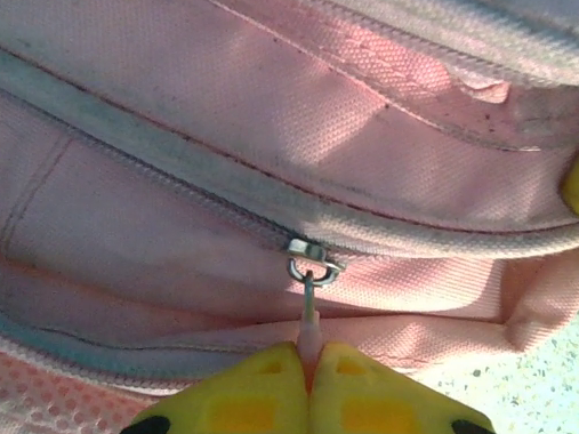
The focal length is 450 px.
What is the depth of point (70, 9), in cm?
8.5
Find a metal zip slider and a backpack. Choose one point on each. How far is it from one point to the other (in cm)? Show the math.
Metal zip slider: pixel (306, 251), depth ~ 9.1 cm
Backpack: pixel (184, 120), depth ~ 8.9 cm
Difference across the image ~ 3.6 cm
Depth difference = 9.1 - 8.9 = 0.2 cm
Straight-line distance = sqrt(difference across the image**2 + depth difference**2) = sqrt(3.6**2 + 0.2**2) = 3.6 cm
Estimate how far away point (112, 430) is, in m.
0.106
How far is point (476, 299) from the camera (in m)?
0.110
